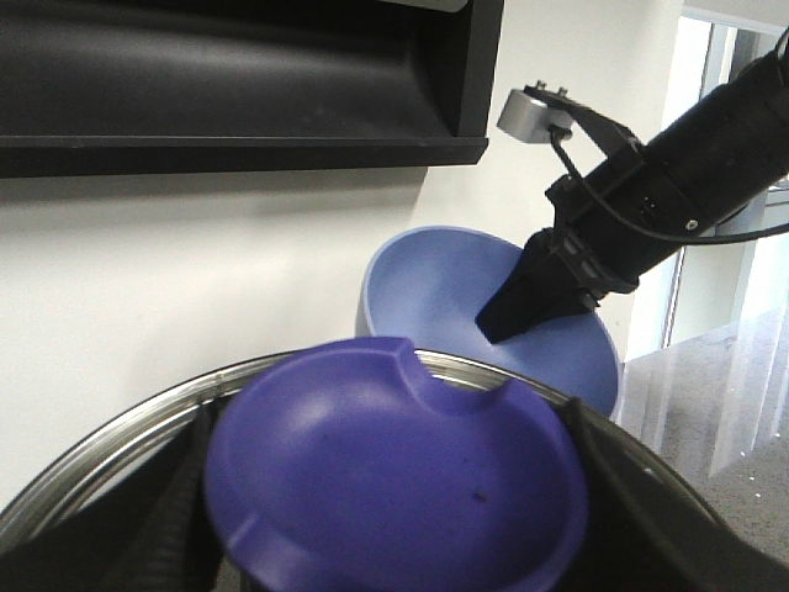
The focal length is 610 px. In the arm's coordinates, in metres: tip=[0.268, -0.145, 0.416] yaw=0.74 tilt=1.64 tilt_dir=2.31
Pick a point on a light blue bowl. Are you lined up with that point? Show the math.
Light blue bowl: pixel (434, 276)
Where the gripper would land, going straight down: (393, 444)
Offset right in the image ≈ 0.029 m
Offset up in the image ≈ 0.251 m
Image right, in the arm's axes = (cos(yaw), sin(yaw)) = (cos(0.74), sin(0.74)) = (0.738, 0.674)
Image up, in the arm's axes = (-sin(yaw), cos(yaw)) = (-0.674, 0.738)
Move = offset right × image right + offset up × image up = 0.029 × (0.738, 0.674) + 0.251 × (-0.674, 0.738) = (-0.148, 0.205) m
Goal = tip + move = (0.268, -0.145) + (-0.148, 0.205) = (0.120, 0.060) m
Length of the move = √((-0.148)² + 0.205²) = 0.253 m
Lined up (within 0.02 m)? 0.253 ≥ 0.02, so no
